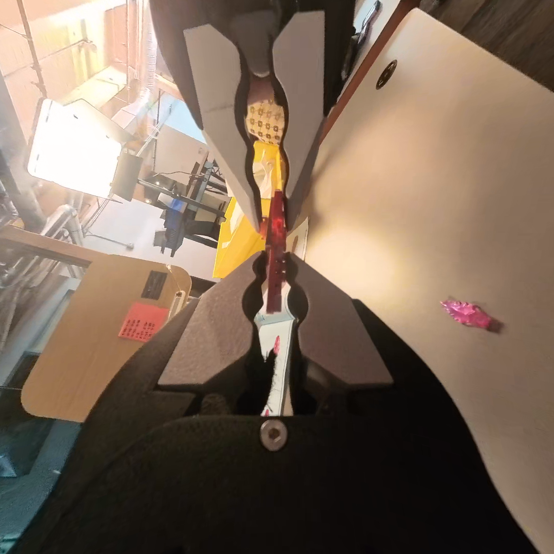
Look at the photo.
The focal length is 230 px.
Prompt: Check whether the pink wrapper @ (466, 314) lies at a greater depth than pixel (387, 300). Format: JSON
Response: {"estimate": false}

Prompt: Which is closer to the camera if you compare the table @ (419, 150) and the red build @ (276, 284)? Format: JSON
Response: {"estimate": "red build"}

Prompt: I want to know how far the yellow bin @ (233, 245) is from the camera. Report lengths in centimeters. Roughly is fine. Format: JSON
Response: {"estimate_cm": 52}

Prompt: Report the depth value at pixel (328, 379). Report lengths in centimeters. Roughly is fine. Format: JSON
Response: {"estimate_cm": 7}

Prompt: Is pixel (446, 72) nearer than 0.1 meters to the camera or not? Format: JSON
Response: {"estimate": false}

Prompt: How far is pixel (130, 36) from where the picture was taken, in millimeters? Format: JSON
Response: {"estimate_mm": 4294}

